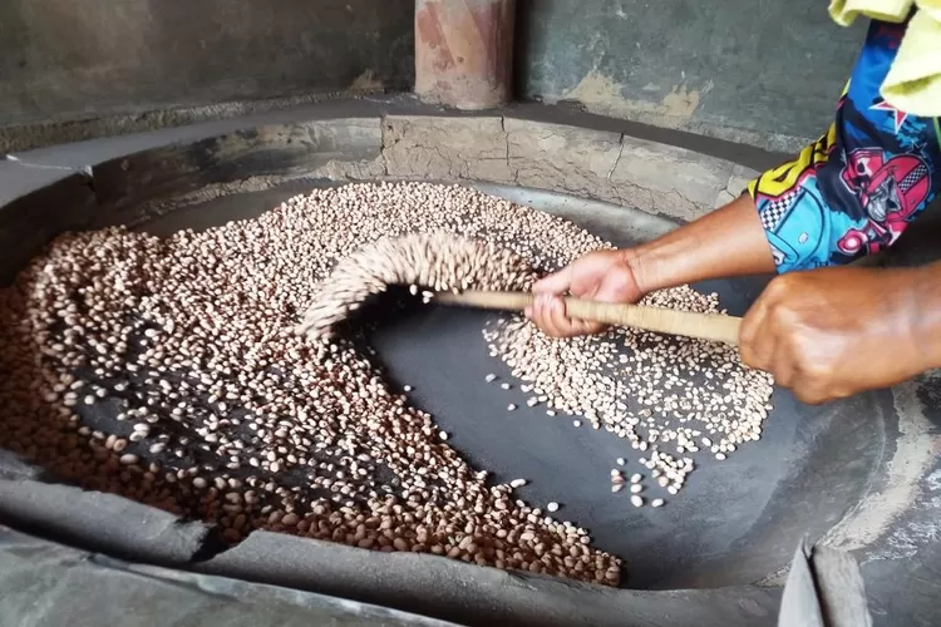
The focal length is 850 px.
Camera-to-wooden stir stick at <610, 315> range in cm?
In camera coordinates, the wooden stir stick at <610, 315> has a depth of 83.8cm.
